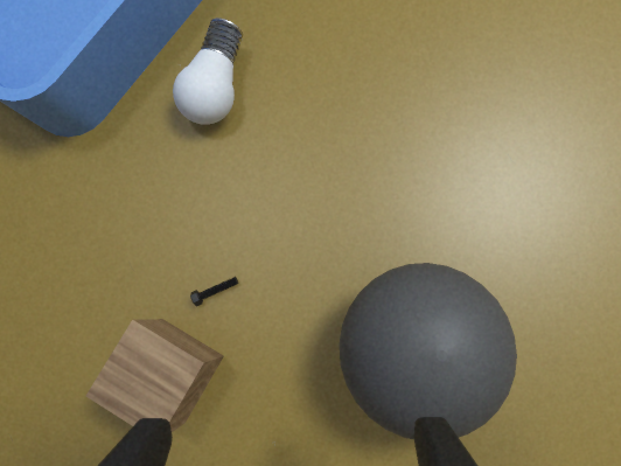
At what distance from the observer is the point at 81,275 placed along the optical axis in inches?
9.35

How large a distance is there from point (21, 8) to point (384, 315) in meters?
0.247

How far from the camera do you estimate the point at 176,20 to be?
251 millimetres

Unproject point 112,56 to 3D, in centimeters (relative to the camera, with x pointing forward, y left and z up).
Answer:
(22.8, 9.1, 8.1)

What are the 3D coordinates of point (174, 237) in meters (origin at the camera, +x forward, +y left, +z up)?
(0.238, 0.066, -0.002)

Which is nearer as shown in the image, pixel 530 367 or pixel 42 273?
pixel 530 367

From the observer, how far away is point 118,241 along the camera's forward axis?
0.239m

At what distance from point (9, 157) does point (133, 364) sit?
133 millimetres

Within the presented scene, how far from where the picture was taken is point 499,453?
0.697 ft

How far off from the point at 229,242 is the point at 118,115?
0.088 meters

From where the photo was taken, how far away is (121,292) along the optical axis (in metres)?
0.235

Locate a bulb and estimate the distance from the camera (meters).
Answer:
(209, 75), 0.222 meters

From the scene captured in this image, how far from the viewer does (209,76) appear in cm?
22.2

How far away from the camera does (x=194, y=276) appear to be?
23.4 cm

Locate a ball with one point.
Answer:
(427, 349)

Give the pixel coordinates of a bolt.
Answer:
(211, 291)

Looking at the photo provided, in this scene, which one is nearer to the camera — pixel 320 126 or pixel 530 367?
pixel 530 367

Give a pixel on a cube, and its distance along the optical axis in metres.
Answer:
(154, 374), 0.194 metres

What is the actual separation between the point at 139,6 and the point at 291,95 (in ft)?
0.258

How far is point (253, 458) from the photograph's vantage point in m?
0.219
